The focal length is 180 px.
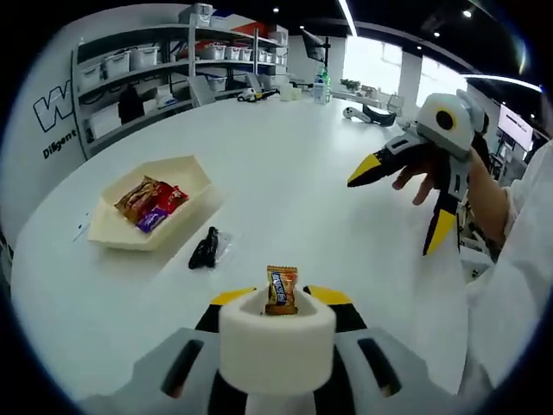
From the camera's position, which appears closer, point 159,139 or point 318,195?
point 318,195

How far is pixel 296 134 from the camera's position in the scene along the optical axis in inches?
18.51

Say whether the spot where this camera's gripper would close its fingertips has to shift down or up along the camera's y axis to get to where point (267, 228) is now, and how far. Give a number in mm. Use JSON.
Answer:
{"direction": "up", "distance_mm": 26}

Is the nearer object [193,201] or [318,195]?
[193,201]

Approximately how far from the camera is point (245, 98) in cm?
95.7

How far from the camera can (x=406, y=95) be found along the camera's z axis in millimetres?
3400

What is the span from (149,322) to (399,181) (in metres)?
0.34

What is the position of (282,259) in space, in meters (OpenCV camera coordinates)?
(0.002, 0.053, 0.177)

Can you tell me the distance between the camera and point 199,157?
350mm

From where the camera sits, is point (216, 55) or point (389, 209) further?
point (216, 55)

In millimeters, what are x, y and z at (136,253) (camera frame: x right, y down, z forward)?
(-172, 56, 164)

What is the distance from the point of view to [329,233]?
20.5 cm

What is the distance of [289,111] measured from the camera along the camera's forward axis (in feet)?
2.37

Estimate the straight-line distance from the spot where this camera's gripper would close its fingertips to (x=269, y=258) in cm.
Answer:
5.4

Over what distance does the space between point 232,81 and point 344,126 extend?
3208mm

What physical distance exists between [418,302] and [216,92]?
3.00 metres

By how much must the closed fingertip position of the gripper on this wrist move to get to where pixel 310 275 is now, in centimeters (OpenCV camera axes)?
(3.1, 1.4, 3.9)

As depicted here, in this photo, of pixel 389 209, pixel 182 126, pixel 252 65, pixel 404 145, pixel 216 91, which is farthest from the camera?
pixel 252 65

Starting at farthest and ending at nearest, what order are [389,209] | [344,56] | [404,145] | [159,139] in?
[344,56], [159,139], [389,209], [404,145]

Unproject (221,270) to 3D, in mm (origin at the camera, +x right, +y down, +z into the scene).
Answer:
(-57, 61, 164)

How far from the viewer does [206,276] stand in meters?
0.16

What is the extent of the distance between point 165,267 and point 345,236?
0.670 feet

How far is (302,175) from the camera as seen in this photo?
0.981ft

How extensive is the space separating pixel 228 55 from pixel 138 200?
2.96m

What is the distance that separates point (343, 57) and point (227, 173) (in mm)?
5564

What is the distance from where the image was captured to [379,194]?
0.27 m

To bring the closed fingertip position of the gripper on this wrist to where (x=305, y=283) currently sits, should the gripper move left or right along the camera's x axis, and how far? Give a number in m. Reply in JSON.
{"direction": "right", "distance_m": 0.026}
